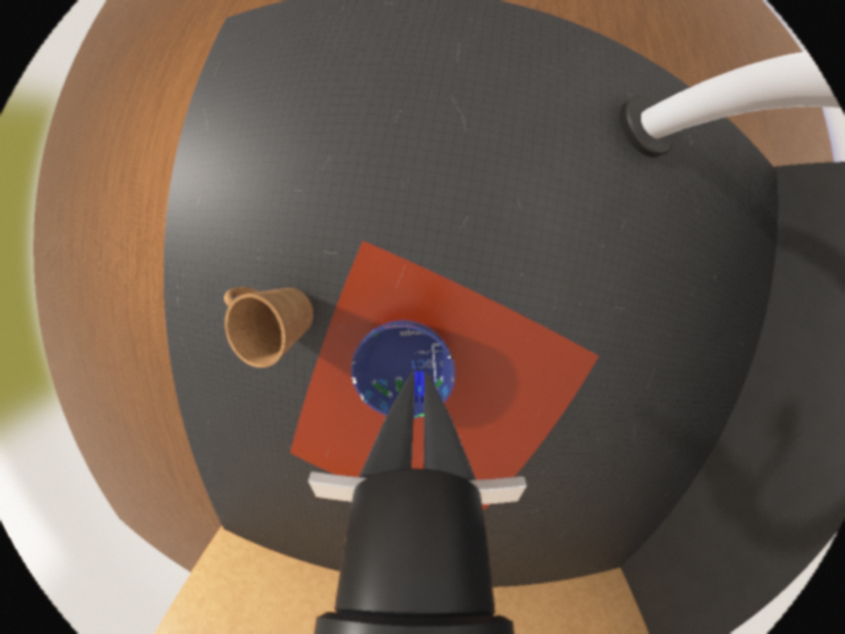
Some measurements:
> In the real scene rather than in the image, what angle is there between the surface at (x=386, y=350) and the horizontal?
Approx. 0°
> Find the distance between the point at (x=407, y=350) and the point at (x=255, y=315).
Approx. 19.2 centimetres
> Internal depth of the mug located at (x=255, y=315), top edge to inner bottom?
Approx. 8.5 centimetres
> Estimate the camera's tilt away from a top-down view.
Approx. 14°
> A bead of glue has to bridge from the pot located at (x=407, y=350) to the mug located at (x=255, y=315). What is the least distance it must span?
Approx. 6.7 centimetres
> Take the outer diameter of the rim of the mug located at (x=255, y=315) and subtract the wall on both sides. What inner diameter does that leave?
Approx. 7.2 centimetres
